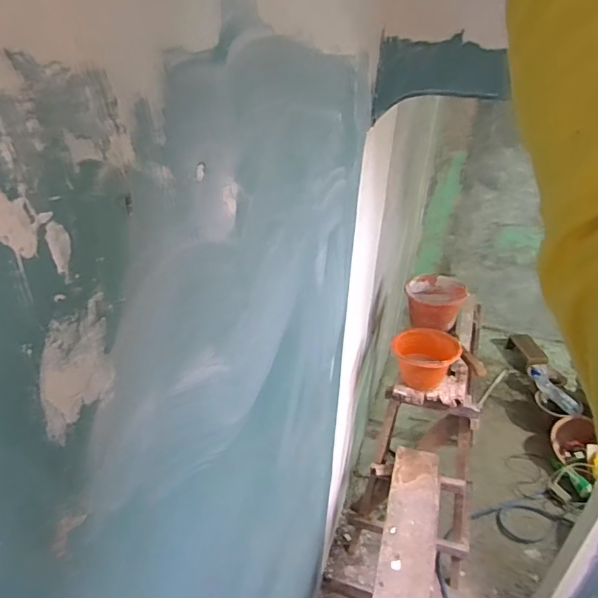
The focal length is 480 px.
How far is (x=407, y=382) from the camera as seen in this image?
6.133 feet

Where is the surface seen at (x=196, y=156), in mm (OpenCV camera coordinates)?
(-92, -124, 427)

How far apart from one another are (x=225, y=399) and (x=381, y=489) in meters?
1.82

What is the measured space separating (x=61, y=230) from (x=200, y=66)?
21.2cm

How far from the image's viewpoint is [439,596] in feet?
7.18

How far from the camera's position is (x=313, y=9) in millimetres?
739

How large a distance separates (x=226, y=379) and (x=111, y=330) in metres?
0.28

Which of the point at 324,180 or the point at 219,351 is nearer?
the point at 219,351

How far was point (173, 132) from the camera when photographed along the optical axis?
378mm

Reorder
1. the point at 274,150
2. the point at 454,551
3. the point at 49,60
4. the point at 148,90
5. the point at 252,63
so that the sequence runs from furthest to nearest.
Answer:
1. the point at 454,551
2. the point at 274,150
3. the point at 252,63
4. the point at 148,90
5. the point at 49,60

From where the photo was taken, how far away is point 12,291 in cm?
24.3

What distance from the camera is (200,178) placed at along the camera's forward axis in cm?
43.8

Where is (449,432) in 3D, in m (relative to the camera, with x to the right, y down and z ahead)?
(0.632, 0.567, 1.988)

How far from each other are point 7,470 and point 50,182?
16.0 centimetres

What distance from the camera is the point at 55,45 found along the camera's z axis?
25.0 cm

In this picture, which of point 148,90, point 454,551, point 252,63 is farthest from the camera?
point 454,551

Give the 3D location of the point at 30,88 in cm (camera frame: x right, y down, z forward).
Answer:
(-13.1, -10.2, 23.7)

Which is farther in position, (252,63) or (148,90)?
(252,63)

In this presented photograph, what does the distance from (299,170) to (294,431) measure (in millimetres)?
597

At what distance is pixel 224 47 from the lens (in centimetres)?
44.6

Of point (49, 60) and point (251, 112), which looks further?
point (251, 112)

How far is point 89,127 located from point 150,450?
281mm

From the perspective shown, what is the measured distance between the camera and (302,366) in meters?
1.02
